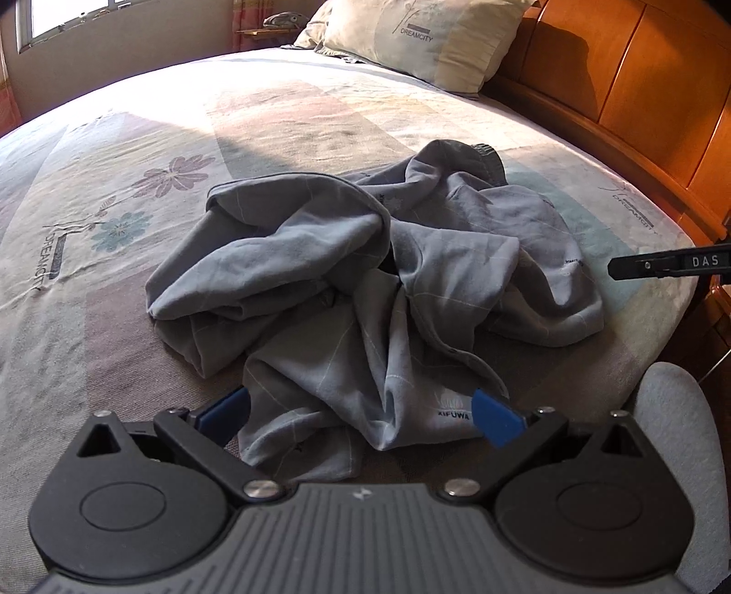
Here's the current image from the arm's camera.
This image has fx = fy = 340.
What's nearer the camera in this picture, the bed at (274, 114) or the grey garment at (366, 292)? the grey garment
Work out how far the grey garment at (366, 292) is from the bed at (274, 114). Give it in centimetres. 43.2 centimetres
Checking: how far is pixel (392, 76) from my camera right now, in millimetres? 738 millimetres
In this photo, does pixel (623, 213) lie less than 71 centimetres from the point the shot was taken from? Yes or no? yes
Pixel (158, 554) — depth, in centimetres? 3.7 centimetres
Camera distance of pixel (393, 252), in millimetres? 225 millimetres
